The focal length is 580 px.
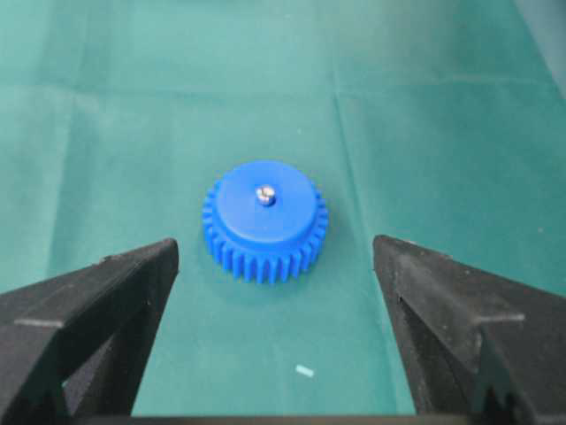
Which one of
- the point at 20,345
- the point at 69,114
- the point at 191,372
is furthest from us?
the point at 69,114

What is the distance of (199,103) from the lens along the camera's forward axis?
1.634 ft

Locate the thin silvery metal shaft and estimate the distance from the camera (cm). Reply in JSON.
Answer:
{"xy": [265, 194], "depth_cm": 39.4}

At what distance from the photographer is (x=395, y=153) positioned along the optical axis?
482mm

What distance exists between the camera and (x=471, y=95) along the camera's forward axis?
528mm

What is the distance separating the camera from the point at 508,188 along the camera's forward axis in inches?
18.49

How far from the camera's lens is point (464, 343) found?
3.99 inches

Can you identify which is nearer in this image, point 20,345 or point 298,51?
point 20,345

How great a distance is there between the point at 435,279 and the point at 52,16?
21.31 inches

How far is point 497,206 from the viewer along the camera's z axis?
45.8 centimetres

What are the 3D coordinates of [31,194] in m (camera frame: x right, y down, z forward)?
(-0.187, -0.020, 0.433)

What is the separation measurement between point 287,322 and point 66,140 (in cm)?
23.4

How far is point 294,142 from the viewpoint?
481 mm

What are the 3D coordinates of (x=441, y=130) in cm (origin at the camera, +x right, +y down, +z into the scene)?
(14.1, -7.9, 50.1)

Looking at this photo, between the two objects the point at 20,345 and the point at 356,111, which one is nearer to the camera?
the point at 20,345

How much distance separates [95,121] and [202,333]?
0.688 feet

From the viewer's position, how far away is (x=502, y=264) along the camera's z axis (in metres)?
0.428

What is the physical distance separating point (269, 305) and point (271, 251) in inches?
1.53
